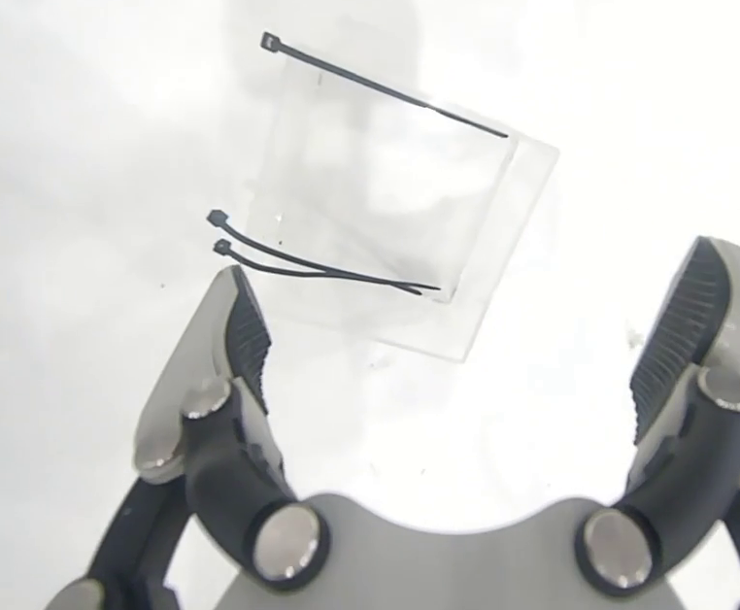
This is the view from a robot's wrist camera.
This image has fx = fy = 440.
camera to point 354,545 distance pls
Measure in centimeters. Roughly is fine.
about 7 centimeters
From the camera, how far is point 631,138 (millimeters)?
about 163 millimeters
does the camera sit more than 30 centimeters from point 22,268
no
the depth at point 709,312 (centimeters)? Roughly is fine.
about 7 centimeters
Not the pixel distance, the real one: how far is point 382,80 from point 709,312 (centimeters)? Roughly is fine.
about 14 centimeters
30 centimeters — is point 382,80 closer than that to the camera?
yes
